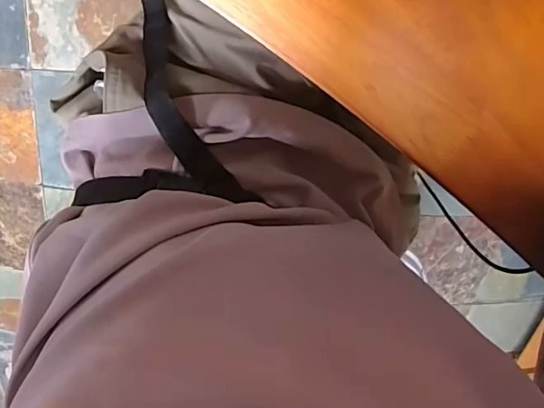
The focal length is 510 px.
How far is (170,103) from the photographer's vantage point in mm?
371

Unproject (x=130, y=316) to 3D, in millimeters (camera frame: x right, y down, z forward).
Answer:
(-72, 61, 261)

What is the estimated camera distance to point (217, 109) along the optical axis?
38.9 cm

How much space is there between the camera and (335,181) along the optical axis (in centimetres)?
44.2

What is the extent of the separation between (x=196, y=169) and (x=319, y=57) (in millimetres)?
174

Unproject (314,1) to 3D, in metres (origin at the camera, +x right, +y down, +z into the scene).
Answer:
(0.024, -0.096, 0.234)

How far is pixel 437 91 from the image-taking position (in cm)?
26.3

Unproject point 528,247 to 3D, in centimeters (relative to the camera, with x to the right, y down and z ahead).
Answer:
(17.9, 3.6, 32.1)

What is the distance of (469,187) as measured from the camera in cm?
29.6

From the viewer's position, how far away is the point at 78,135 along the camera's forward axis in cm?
40.0

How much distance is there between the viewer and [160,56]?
0.387 m

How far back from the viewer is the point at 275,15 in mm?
238

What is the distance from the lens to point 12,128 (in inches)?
41.76
